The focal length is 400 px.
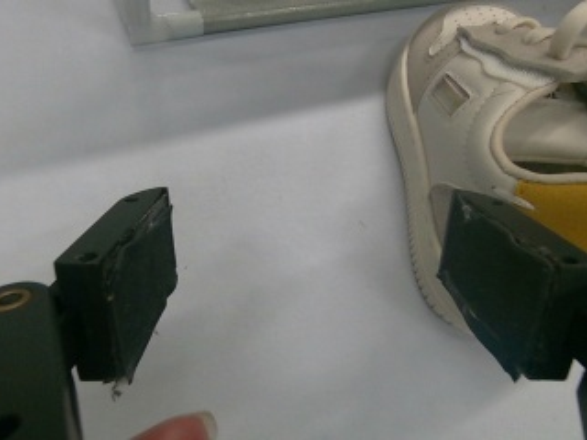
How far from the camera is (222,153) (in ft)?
0.550

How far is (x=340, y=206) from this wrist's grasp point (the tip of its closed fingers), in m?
0.060

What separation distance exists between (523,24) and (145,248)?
0.518 feet

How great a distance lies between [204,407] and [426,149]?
11.8 cm

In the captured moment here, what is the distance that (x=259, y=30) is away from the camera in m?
0.209

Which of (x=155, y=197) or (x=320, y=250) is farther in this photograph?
(x=320, y=250)

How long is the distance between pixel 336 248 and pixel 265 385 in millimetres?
57

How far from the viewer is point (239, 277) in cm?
14.3

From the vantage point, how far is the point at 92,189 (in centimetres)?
14.9

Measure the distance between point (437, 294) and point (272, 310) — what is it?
59 mm

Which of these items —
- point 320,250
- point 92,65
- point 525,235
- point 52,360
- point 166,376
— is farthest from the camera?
point 92,65

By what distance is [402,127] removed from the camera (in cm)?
17.4

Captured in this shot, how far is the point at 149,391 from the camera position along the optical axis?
0.121 metres

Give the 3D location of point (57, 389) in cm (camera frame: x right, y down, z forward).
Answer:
(-3.1, 2.2, 5.1)

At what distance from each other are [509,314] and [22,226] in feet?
0.498

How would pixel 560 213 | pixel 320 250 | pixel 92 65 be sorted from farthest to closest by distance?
pixel 92 65 > pixel 320 250 > pixel 560 213

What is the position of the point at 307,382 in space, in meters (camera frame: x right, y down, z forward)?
(0.004, 0.053, 0.130)

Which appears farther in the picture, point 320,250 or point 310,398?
point 320,250

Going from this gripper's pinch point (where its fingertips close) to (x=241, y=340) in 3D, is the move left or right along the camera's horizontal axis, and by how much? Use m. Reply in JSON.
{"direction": "left", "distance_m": 0.020}

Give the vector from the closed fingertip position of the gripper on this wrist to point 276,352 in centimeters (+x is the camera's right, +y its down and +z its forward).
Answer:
(-0.8, 4.9, 2.5)

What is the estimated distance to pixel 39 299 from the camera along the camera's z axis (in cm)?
6.7

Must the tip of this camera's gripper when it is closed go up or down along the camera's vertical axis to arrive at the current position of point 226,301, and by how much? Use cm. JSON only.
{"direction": "down", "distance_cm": 3.3}

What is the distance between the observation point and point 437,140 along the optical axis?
0.143m

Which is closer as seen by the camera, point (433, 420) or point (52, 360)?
point (52, 360)

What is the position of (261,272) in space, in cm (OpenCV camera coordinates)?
(-1.2, 1.9, 14.6)

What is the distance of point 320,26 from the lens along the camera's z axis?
0.719 feet

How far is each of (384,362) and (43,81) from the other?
18.0 cm
